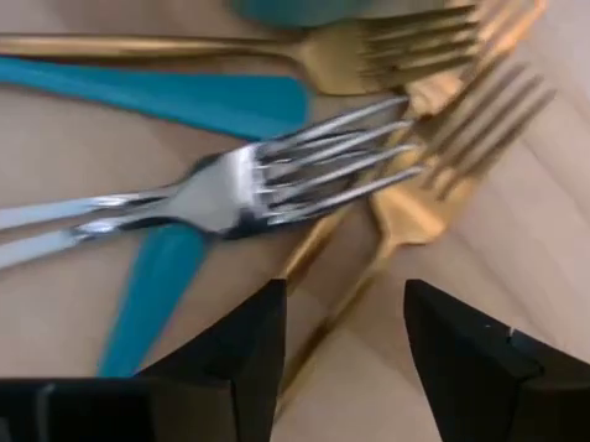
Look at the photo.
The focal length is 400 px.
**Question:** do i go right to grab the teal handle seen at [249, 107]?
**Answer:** no

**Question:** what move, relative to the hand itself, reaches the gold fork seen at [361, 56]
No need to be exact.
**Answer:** right by 0.00 m / up by 0.06 m / forward by 0.04 m

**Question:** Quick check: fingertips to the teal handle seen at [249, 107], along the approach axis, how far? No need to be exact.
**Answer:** about 0.03 m

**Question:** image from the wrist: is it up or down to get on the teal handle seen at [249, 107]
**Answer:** up

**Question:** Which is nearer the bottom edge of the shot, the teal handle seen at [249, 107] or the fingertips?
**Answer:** the fingertips

